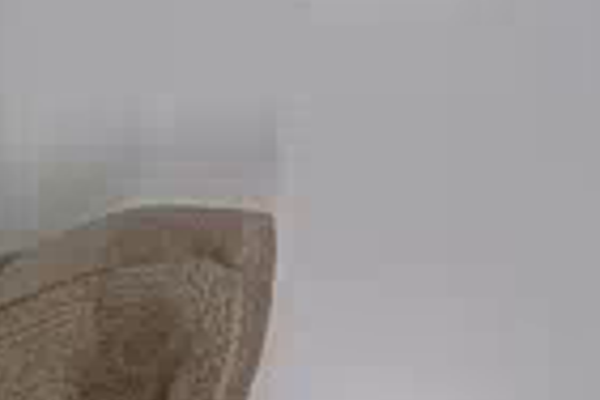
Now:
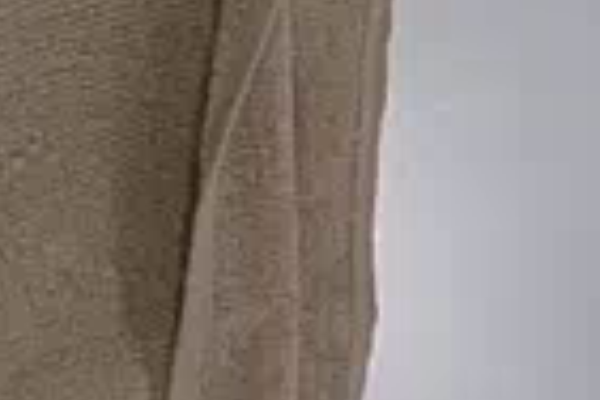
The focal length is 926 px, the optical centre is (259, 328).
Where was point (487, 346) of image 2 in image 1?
out of view
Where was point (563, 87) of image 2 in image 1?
out of view
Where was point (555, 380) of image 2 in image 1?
out of view
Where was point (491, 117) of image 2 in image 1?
out of view
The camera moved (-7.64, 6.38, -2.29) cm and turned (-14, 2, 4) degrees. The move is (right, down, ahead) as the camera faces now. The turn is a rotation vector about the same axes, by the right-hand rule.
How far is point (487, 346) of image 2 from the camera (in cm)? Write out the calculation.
In image 1: out of view, so can't triangulate
Estimated depth ≈ 38.2 cm
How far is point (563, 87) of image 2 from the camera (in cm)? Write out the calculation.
In image 1: out of view, so can't triangulate
Estimated depth ≈ 33.8 cm
